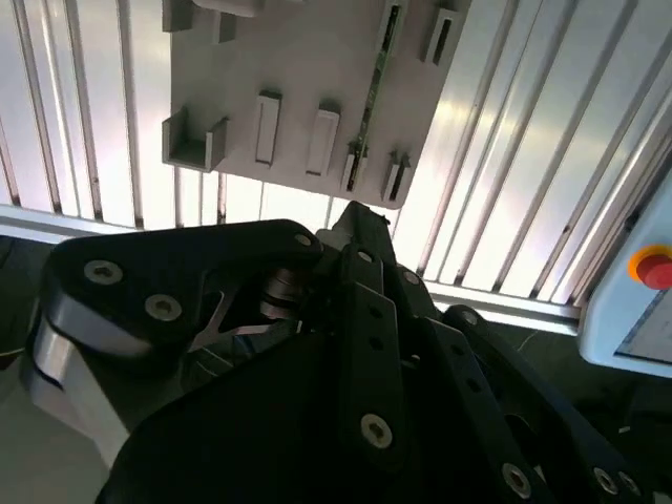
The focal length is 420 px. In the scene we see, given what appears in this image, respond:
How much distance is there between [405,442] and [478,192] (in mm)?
331

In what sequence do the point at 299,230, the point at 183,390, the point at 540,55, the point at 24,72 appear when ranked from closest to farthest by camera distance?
the point at 183,390 < the point at 299,230 < the point at 540,55 < the point at 24,72

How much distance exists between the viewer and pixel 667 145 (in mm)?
335

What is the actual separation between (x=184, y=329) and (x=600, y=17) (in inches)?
13.96

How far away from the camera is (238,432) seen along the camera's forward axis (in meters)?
0.063

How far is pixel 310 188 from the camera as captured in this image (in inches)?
14.32

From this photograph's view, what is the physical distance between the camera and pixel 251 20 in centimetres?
29.7

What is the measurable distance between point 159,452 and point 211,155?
0.284m

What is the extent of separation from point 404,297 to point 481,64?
26.0 centimetres

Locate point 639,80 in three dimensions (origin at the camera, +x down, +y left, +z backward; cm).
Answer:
(-12.8, -23.1, -31.1)

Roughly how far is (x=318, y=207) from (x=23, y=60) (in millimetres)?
265

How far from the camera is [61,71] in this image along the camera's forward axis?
1.085 feet

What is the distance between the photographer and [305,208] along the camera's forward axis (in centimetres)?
38.4

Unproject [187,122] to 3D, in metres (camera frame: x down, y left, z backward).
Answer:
(-0.104, 0.120, -0.339)

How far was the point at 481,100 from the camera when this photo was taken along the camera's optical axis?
326 mm

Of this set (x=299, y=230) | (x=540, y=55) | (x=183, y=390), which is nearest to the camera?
(x=183, y=390)

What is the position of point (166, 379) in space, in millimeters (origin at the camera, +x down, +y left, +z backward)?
(23, 30, -74)

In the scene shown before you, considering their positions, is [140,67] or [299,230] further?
[140,67]

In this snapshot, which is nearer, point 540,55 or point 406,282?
point 406,282

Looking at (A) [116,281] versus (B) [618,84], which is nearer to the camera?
(A) [116,281]

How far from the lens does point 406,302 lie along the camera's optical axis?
0.389 feet

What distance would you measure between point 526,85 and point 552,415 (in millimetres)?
293

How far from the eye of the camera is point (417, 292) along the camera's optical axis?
12.6cm
